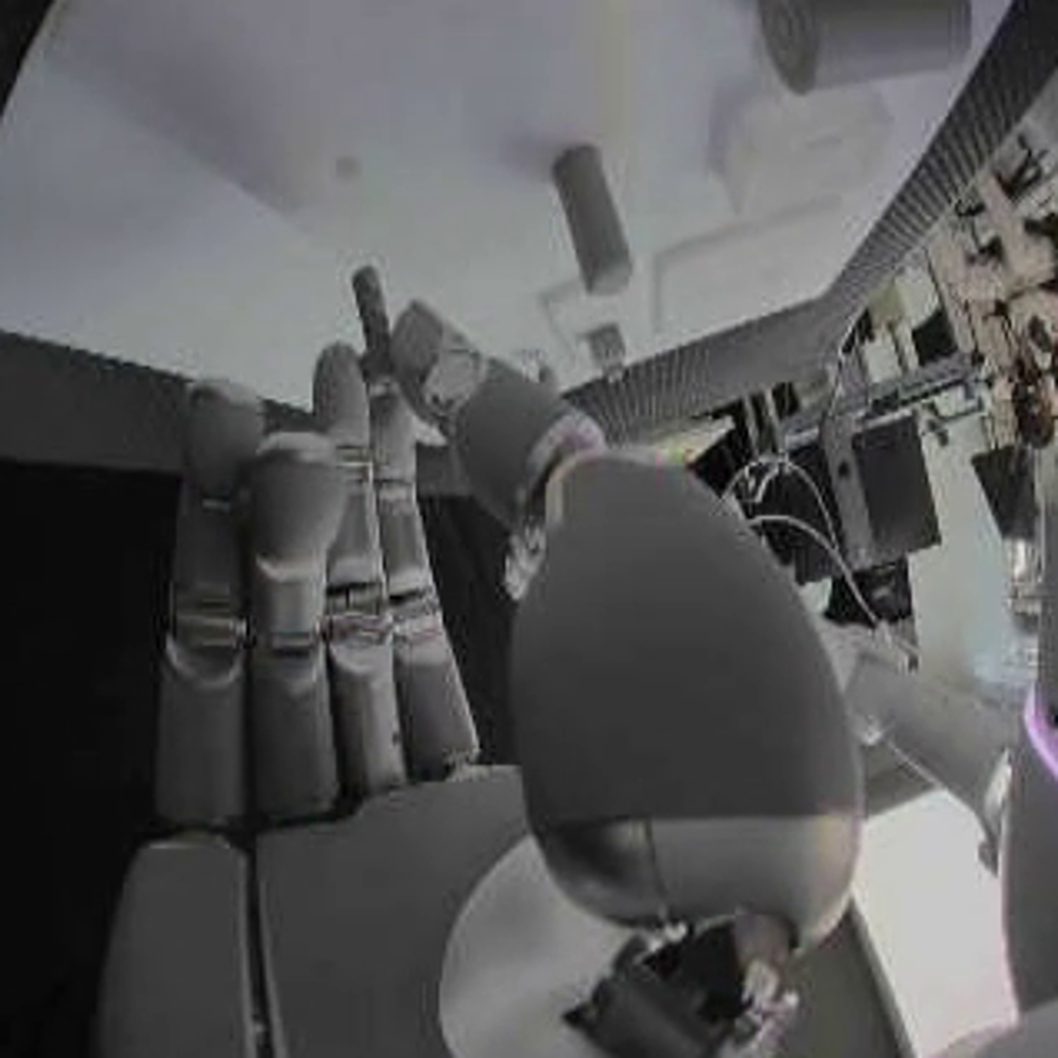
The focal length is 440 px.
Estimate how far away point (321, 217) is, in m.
0.12
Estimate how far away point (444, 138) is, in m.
0.11
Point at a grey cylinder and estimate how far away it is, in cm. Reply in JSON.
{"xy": [603, 257], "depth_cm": 12.1}
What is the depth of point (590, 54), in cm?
9.6
